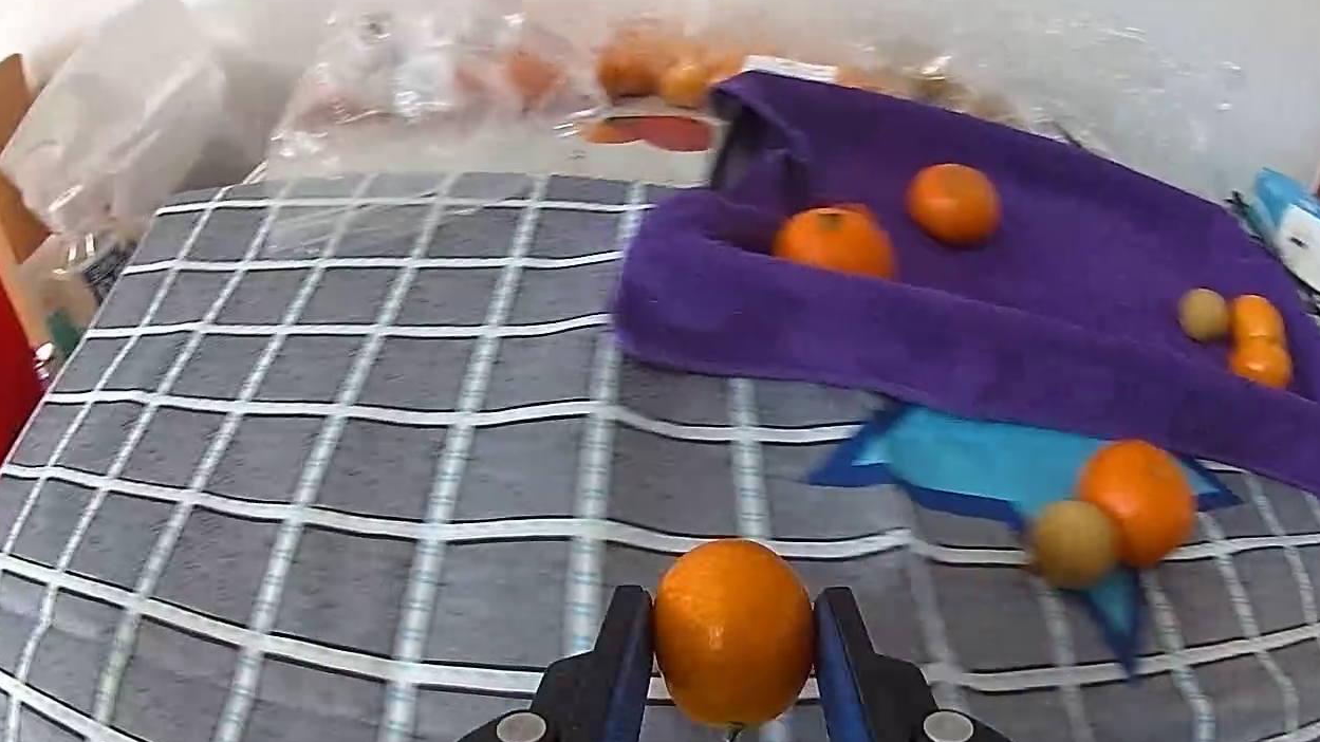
To reach the purple cloth located at x=1049, y=323 from the image centre, should the gripper move away from or towards the image's left edge? Format: JSON
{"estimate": "away from"}
Scanning sideways across the image, starting from which edge, left or right, would the purple cloth located at x=1049, y=323 turn up later? Format: JSON
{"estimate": "left"}
